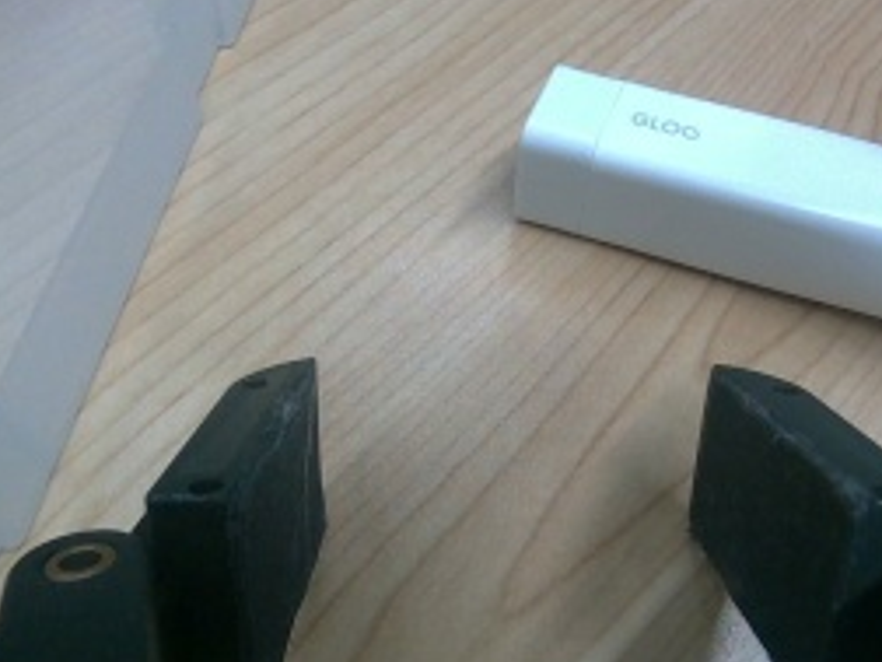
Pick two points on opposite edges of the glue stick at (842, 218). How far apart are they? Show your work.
Physical span ≈ 2.4 cm
Endpoints: (823, 301), (860, 141)
Span in the image = √((860 - 823)² + (301 - 141)²) = 164 px
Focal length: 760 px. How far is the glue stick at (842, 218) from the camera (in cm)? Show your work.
Depth = focal length × physical span / span in the image = 760 × 2.4 / 164 = 11.1 cm
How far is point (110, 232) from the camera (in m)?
0.131
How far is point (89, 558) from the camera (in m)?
0.067
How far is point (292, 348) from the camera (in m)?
0.121
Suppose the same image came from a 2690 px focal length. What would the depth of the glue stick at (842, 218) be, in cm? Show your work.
Depth = focal length × physical span / span in the image = 2690 × 2.4 / 164 = 39.4 cm
